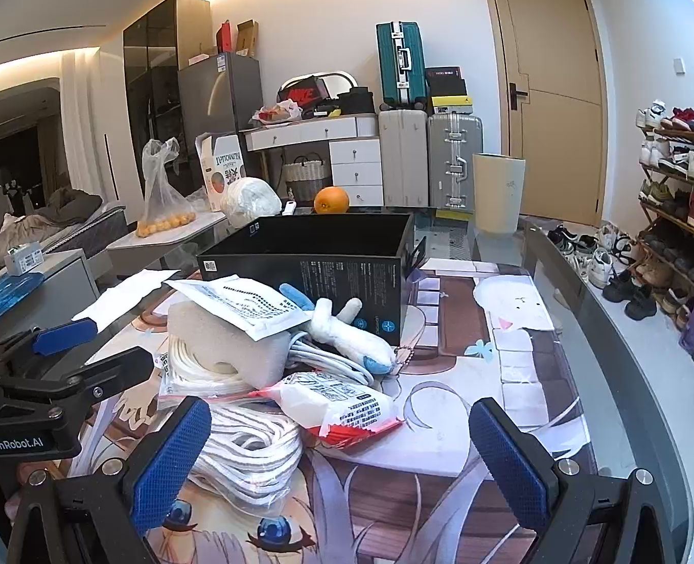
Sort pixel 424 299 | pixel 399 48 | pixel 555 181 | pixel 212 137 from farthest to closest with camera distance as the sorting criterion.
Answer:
pixel 555 181
pixel 399 48
pixel 212 137
pixel 424 299

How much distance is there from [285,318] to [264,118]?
89.25 inches

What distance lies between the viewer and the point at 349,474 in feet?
0.469

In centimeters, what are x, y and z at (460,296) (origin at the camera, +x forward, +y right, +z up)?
(30.0, 11.4, -1.3)

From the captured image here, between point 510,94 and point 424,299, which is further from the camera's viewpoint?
point 510,94

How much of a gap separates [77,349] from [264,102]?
2683 mm

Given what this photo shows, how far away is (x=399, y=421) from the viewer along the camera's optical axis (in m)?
0.169

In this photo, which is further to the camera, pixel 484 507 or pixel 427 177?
pixel 427 177

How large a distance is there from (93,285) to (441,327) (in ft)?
2.668

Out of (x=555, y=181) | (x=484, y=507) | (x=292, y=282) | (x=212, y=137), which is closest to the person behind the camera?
(x=484, y=507)

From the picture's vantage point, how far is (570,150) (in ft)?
6.009

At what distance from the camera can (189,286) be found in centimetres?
18.4

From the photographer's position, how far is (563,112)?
1.710 m

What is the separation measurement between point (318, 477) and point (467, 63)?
2569 mm

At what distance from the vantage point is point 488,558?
0.089m

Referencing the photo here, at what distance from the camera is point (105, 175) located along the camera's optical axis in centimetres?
255.1

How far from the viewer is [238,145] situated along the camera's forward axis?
4.174 feet

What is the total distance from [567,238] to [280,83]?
241.9 centimetres

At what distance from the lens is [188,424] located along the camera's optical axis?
0.083 metres

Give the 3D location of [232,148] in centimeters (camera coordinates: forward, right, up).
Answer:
(124.1, -49.9, 60.4)

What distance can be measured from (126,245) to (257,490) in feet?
4.294

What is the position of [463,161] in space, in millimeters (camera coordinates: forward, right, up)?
(1741, 714, 757)

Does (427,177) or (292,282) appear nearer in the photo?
(292,282)
